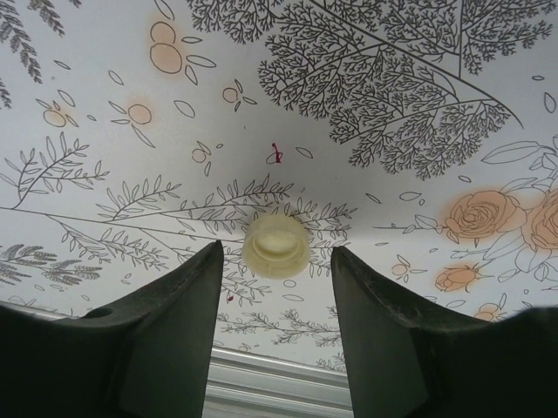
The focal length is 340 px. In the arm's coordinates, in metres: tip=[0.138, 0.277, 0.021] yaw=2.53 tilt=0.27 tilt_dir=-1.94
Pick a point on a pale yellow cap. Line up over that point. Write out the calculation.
Pale yellow cap: pixel (275, 250)
Going straight down, the gripper lands at: (277, 242)
Offset right in the picture: about -0.001 m
Offset up in the picture: about -0.004 m
Picture right, in the arm's axes = (cos(yaw), sin(yaw)) = (cos(2.53), sin(2.53)) = (-0.819, 0.574)
Picture up, in the arm's axes = (-sin(yaw), cos(yaw)) = (-0.574, -0.819)
Move = offset right * picture right + offset up * picture up = -0.001 * (-0.819, 0.574) + (-0.004) * (-0.574, -0.819) = (0.003, 0.003) m
Goal = tip + move = (0.138, 0.277) + (0.003, 0.003) = (0.141, 0.280) m
Length of the move = sqrt(0.003^2 + 0.003^2) = 0.004 m
Already lined up (within 0.02 m)? 0.004 < 0.02, so yes
